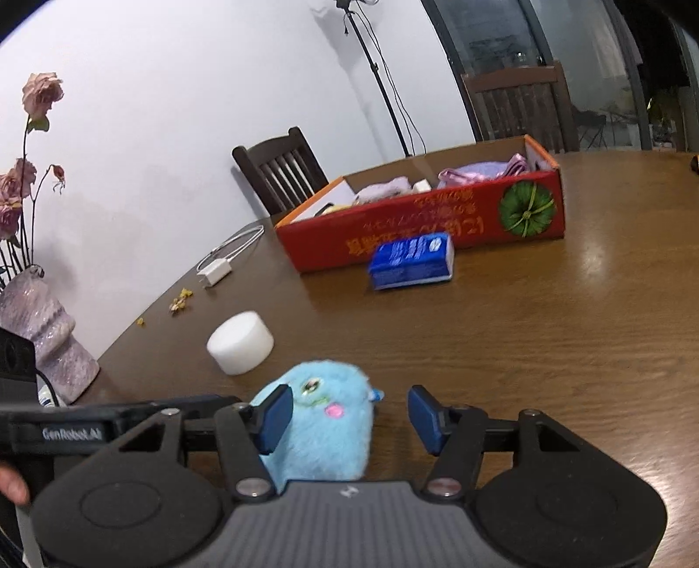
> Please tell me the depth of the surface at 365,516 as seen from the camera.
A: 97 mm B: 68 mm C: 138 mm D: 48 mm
D: 48 mm
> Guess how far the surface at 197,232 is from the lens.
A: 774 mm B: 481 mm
A: 774 mm
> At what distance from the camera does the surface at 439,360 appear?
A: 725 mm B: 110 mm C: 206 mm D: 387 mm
C: 206 mm
